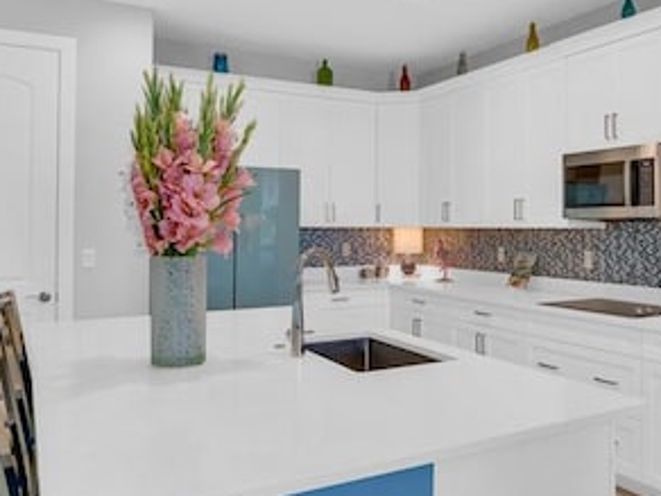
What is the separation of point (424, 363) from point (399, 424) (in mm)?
772

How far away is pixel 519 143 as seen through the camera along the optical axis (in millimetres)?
4533

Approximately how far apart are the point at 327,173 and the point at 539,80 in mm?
1939

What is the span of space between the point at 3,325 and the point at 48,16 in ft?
9.10

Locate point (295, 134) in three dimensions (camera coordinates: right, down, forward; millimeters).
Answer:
(-234, -877, 5518)

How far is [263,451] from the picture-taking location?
1444 millimetres

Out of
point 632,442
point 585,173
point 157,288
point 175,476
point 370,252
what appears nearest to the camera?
point 175,476

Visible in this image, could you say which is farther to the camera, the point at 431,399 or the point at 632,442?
the point at 632,442

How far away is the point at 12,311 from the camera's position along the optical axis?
2772 millimetres

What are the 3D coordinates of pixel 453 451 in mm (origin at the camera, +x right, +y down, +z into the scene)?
(258, 413, 1432)

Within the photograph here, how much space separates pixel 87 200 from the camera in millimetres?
4639

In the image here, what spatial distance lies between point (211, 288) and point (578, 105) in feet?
8.96

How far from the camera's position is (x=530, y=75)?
439 cm

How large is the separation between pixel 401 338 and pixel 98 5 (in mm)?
3152

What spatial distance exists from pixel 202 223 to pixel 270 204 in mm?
3200

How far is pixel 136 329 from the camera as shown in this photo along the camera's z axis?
3.05 meters

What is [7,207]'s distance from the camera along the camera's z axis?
14.7 feet

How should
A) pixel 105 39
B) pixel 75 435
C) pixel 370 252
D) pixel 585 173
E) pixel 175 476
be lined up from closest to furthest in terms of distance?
pixel 175 476, pixel 75 435, pixel 585 173, pixel 105 39, pixel 370 252

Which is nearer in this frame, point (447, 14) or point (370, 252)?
point (447, 14)

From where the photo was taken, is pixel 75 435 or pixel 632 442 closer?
pixel 75 435

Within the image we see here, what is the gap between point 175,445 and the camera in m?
1.52

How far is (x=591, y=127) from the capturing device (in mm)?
3883

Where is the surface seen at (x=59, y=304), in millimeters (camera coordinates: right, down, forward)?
(-1561, 325, 4607)
